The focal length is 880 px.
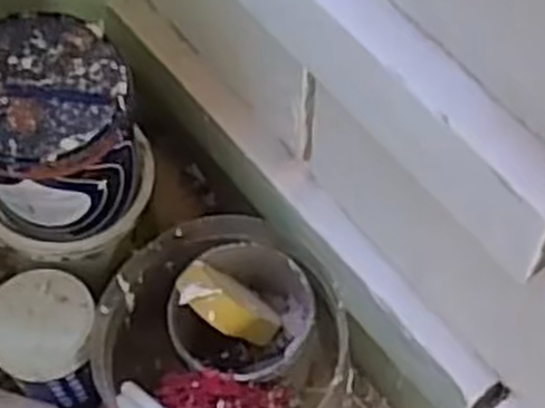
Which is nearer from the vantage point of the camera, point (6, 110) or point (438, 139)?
point (438, 139)

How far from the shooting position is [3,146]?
760mm

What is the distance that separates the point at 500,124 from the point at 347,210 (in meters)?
0.293

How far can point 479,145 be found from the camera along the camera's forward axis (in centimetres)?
53.5

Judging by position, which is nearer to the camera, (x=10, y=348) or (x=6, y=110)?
(x=6, y=110)

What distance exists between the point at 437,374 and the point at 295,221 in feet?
0.679

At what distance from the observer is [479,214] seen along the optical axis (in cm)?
55.8

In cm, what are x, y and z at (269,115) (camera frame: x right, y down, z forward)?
(-0.1, -8.8, 88.2)

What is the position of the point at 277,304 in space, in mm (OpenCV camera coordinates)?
(7, 115, 999)

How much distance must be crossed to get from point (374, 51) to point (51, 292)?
0.484 meters

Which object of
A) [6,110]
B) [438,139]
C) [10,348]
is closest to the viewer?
[438,139]

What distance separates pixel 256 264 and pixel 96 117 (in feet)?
0.955

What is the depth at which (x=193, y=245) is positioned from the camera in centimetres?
90.4

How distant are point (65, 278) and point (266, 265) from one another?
8.44 inches

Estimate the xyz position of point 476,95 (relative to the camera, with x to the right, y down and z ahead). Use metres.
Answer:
(0.131, -0.070, 0.556)

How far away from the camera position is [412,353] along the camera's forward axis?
0.791 m

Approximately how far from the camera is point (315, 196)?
2.789 ft

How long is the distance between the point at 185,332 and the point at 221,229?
0.511 ft

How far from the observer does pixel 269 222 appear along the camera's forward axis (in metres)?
0.896

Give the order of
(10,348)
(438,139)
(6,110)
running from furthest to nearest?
(10,348) > (6,110) > (438,139)

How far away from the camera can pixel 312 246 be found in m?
0.858

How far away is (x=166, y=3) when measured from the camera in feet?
3.207
